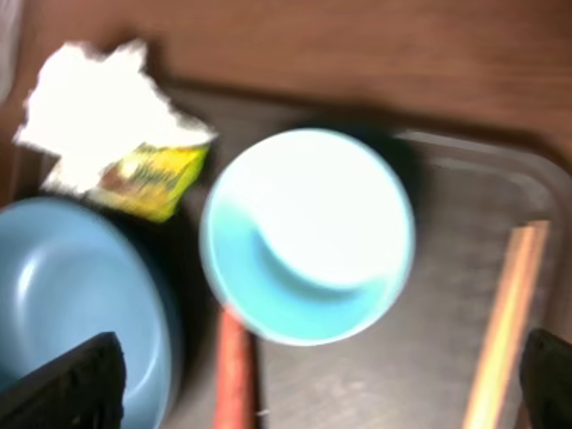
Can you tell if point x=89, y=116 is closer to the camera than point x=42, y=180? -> yes
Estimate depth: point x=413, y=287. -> 283 millimeters
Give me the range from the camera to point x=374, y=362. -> 294 millimeters
